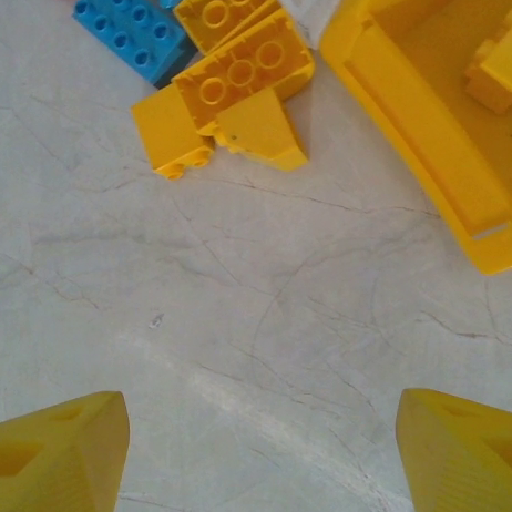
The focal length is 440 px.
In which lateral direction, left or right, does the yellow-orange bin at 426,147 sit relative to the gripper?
right
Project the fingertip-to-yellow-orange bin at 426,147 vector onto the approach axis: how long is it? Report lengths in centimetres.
10.4 cm
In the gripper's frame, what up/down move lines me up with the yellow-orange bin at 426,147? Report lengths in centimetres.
up 3.2 cm
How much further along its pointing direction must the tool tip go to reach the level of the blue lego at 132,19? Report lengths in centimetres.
18.0 cm
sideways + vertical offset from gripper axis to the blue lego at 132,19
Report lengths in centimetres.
left 6.4 cm / up 8.0 cm
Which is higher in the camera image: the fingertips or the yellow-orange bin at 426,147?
the yellow-orange bin at 426,147
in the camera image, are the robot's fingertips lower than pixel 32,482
no
